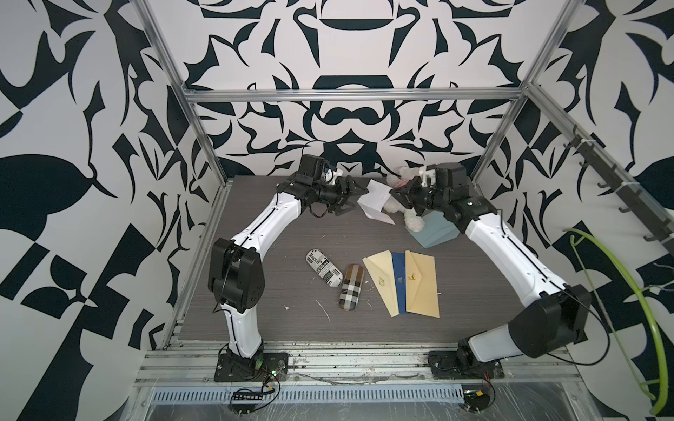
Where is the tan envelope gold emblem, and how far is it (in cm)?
(421, 291), 88.4 cm
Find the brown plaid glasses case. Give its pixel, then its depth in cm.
(350, 291), 86.1 cm
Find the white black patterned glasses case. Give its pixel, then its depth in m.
(319, 263), 0.923 m
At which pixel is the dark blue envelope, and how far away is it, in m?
(399, 259), 0.957 m
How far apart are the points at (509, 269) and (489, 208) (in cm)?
13.6
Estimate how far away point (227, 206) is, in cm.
113.3
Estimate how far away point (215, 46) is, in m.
0.828
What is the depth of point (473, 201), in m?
0.570
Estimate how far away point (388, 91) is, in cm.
94.7
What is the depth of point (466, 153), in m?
1.177
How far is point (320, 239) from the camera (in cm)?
102.7
